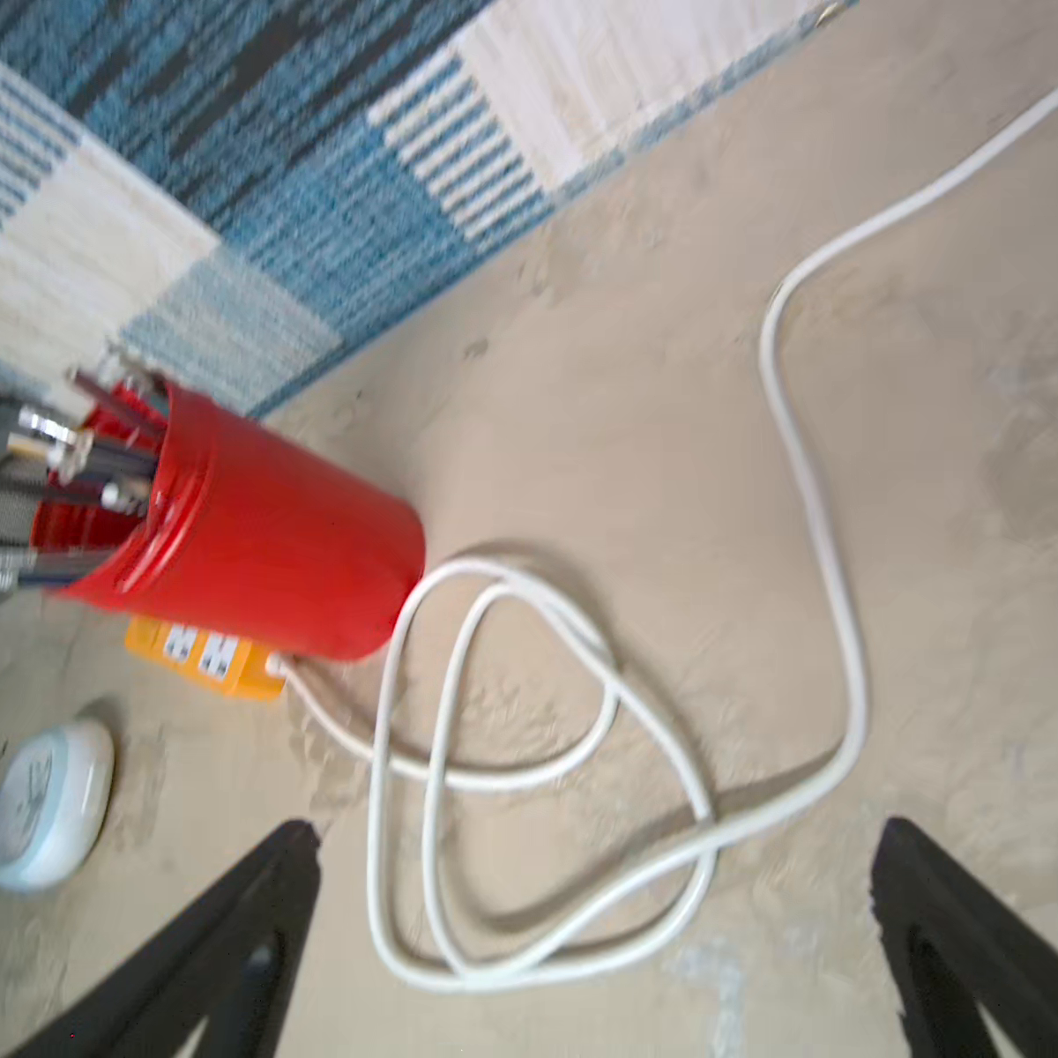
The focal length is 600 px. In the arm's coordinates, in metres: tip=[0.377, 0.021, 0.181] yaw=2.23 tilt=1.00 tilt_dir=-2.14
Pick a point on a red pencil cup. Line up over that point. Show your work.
Red pencil cup: pixel (273, 548)
Going straight down, the gripper lands at: (802, 848)
Gap right in the picture ≈ -0.213 m
Gap up in the picture ≈ 0.120 m
Picture right, in the arm's axes = (cos(yaw), sin(yaw)) = (cos(2.23), sin(2.23)) = (-0.612, 0.790)
Picture up, in the arm's axes = (-sin(yaw), cos(yaw)) = (-0.790, -0.612)
Move = gap right · picture right + gap up · picture up = -0.213 · (-0.612, 0.790) + 0.120 · (-0.790, -0.612) = (0.036, -0.242) m
Target = tip + move = (0.377, 0.021) + (0.036, -0.242) = (0.413, -0.221) m
Length of the move = √(0.036² + (-0.242)²) = 0.245 m
Already lined up (within 0.02 m)? 0.245 ≥ 0.02, so no
